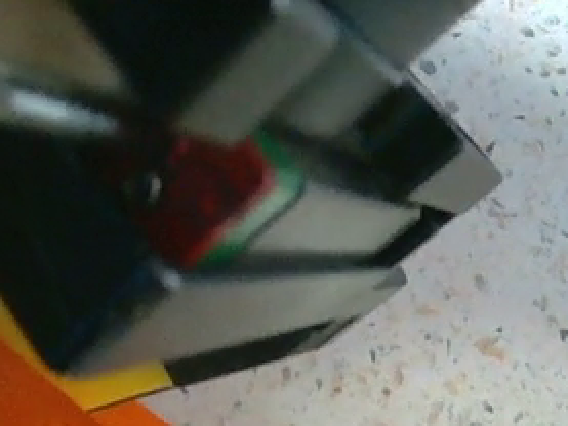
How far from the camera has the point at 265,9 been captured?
2.8 cm

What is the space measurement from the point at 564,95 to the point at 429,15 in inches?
5.95

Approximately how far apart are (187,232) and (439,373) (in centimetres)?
11.8

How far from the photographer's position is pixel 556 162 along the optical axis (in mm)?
177

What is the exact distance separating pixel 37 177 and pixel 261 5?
18mm

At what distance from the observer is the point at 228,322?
0.052 m

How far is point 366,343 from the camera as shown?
14.9 centimetres

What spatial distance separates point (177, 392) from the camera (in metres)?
0.135

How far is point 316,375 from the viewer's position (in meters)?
0.143

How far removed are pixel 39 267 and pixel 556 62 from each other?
6.64 inches

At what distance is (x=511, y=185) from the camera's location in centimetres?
17.2

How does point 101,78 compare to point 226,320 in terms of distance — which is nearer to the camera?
point 101,78

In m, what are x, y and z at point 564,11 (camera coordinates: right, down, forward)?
(0.064, -0.046, 0.195)

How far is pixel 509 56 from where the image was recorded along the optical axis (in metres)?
0.185

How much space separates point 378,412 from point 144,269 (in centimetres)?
11.3

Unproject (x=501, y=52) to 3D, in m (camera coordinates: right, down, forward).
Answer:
(0.047, -0.035, 0.185)

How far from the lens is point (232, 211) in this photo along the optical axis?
0.135 ft

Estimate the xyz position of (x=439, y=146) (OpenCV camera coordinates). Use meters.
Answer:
(0.012, -0.005, 0.065)
